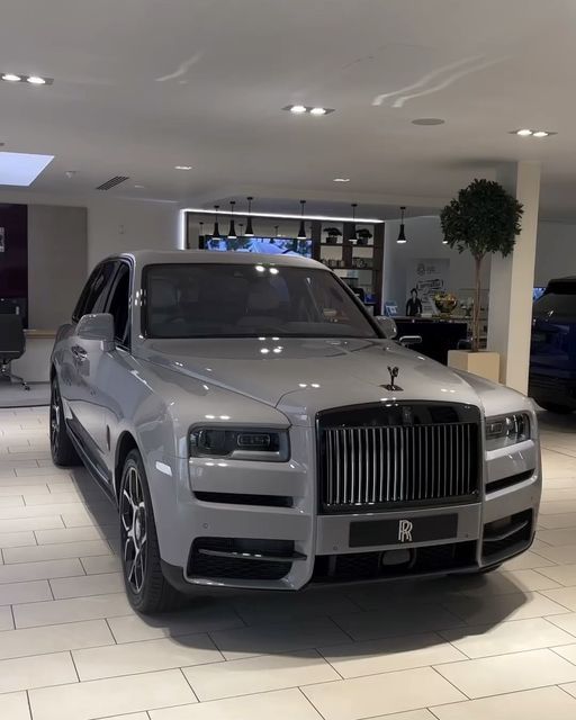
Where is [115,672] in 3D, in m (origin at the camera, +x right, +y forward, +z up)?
(-0.60, 2.69, -1.08)

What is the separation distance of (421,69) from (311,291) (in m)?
1.61

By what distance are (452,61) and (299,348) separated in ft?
6.84

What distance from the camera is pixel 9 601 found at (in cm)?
327

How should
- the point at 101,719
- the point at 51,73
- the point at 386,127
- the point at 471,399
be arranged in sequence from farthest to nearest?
1. the point at 386,127
2. the point at 51,73
3. the point at 471,399
4. the point at 101,719

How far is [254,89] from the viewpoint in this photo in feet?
17.2

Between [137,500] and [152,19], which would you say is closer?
[137,500]

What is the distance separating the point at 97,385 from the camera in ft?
13.3

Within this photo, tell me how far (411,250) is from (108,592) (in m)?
13.5

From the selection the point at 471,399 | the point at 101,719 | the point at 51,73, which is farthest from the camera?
the point at 51,73

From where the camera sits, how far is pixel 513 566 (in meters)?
3.86

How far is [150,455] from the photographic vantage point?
2898 mm

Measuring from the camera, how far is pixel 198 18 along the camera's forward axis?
12.6 ft

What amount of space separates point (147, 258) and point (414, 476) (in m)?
1.95

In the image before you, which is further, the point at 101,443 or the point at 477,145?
the point at 477,145

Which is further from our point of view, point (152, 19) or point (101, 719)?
point (152, 19)

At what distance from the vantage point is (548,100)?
539 centimetres

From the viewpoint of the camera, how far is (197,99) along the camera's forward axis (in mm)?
5551

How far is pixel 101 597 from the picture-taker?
3336mm

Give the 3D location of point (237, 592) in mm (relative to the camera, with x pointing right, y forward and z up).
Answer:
(-175, 2717, -812)

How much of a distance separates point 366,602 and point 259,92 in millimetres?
3548

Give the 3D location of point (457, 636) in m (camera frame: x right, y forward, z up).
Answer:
(0.66, 3.04, -1.08)

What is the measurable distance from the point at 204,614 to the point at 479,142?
209 inches
